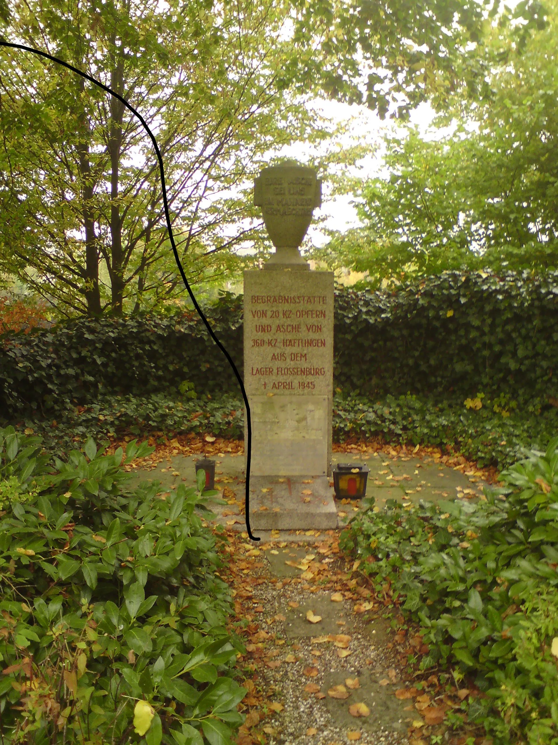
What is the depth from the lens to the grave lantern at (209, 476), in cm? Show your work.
Edge pixels: (206, 458), (204, 490)
Physical size across the line of sight ≈ 29.8 cm
Size in the image = sqrt((206 - 204)^2 + (490 - 458)^2) = 32 px
Focal length ≈ 580 px
Depth = focal length * physical size / size in the image = 580 * 29.8 / 32 = 540.1 cm
